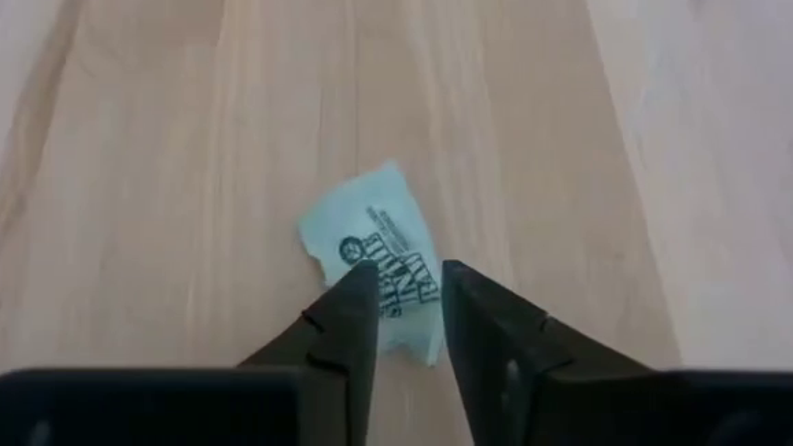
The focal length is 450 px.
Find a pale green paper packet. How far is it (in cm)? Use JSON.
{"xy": [364, 224], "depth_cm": 12.7}
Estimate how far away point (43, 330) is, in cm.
11.1
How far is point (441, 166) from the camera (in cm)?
14.1
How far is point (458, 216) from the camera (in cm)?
13.6
